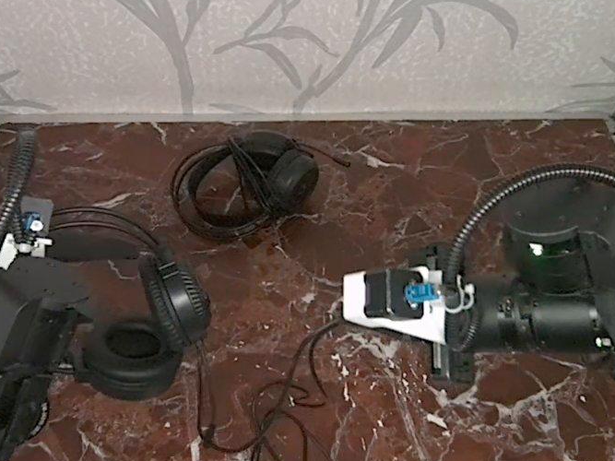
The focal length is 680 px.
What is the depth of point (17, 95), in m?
1.233
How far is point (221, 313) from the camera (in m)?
0.993
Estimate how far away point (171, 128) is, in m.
1.227
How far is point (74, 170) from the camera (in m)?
1.155
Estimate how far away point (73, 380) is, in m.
0.687
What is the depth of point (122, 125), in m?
1.229
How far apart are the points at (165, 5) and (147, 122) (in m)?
0.231
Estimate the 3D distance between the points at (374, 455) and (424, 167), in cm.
50.1
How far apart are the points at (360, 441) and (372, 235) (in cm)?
32.3
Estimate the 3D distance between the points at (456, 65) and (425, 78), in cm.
5.9
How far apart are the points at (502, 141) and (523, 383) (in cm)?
45.3
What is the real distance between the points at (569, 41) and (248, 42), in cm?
54.9
